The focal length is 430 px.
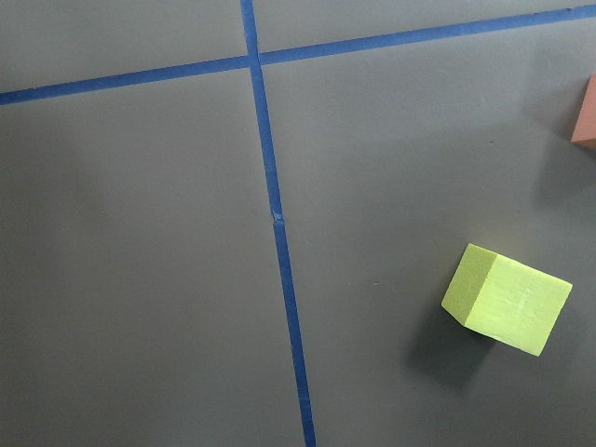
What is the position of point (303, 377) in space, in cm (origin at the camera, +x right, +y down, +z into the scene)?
(0.4, 13.5, 38.5)

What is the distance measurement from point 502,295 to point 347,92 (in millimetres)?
200

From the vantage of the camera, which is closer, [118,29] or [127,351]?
[118,29]

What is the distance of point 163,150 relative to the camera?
1.205 feet

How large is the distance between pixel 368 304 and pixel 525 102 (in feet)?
0.71

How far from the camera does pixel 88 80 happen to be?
362mm

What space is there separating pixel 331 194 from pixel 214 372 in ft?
0.62

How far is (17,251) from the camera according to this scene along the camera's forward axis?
0.38 m

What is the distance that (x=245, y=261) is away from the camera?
376mm

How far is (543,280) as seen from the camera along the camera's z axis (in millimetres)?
317

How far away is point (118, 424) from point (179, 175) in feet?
0.76

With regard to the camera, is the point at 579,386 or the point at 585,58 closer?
the point at 585,58

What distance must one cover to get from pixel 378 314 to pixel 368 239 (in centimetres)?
6.6

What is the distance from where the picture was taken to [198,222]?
373 mm

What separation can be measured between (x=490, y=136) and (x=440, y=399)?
0.23 m

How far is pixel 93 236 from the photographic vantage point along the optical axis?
0.37 metres

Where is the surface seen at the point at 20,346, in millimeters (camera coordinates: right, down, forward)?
(-247, 108, 384)

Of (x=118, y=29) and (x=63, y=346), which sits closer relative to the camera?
(x=118, y=29)

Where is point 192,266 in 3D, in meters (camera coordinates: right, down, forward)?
(-0.092, 0.035, 0.376)

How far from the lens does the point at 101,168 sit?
36.9 centimetres

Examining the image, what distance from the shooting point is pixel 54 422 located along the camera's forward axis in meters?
0.39
